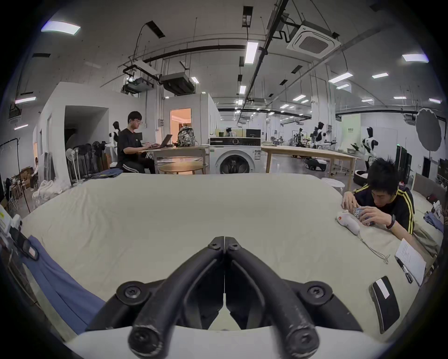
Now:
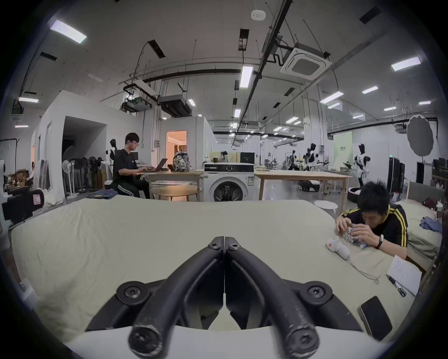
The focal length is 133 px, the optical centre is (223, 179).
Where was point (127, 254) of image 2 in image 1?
[131, 226]
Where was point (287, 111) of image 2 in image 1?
[294, 88]
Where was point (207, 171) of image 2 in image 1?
[212, 145]
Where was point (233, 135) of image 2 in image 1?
[238, 112]
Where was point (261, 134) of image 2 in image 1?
[267, 111]
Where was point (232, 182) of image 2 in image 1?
[239, 156]
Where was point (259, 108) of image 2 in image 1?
[265, 85]
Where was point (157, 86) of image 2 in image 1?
[158, 65]
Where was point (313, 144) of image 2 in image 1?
[320, 123]
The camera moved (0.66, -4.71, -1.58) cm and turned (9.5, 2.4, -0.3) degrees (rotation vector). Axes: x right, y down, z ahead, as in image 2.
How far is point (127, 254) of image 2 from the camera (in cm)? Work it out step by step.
In image 1: (131, 226)
Lens distortion: too large to triangulate
Depth by eye: about 34.6 cm
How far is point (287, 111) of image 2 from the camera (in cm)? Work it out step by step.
In image 1: (294, 88)
Lens distortion: too large to triangulate
Depth by eye: about 713.6 cm
